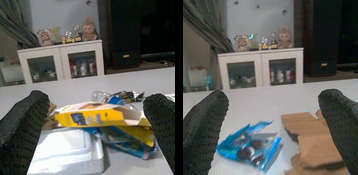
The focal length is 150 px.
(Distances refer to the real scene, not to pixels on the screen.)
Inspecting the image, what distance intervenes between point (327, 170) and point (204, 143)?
0.826ft

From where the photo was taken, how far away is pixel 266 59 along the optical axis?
123.4 centimetres

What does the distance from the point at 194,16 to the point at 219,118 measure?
1590mm

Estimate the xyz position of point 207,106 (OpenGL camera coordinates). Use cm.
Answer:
(-3.3, -1.0, -7.4)

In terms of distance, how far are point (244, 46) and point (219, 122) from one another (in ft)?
4.668

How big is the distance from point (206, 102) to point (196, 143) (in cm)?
2.4

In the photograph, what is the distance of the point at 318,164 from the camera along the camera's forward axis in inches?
9.47

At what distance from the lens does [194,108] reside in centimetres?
7.3

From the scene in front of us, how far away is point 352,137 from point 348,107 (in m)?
0.014

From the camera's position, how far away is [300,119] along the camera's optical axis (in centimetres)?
42.9

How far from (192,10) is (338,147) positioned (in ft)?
5.324

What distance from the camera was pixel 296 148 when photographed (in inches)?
12.70

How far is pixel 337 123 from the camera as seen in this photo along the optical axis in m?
0.082

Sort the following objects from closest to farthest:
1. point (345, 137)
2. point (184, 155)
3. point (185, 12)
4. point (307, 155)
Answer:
point (184, 155) → point (345, 137) → point (307, 155) → point (185, 12)

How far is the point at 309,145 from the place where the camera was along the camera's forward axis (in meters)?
0.282

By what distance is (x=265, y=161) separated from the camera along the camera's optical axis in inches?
10.56

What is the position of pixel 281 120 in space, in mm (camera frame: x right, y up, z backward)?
(32, -97, -442)

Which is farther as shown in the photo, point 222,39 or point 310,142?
point 222,39

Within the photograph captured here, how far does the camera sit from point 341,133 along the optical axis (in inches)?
3.15

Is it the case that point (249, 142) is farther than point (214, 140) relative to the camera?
Yes

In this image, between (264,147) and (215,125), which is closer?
(215,125)

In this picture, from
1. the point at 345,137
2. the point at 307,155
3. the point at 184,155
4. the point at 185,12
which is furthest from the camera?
the point at 185,12

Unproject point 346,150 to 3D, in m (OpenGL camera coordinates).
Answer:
(0.038, -0.032, -0.076)
